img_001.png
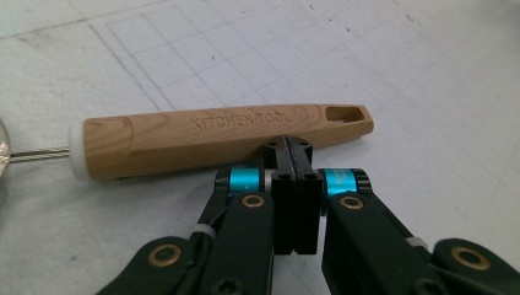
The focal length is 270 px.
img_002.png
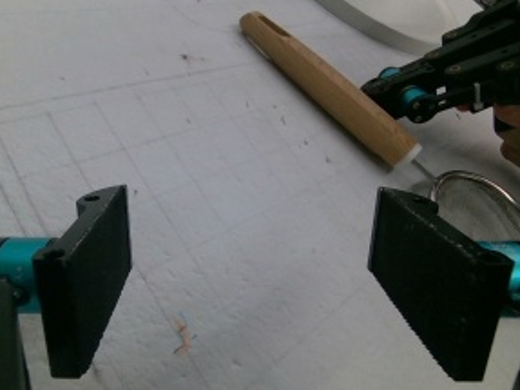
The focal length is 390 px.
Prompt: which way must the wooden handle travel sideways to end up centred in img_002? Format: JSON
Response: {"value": "left"}

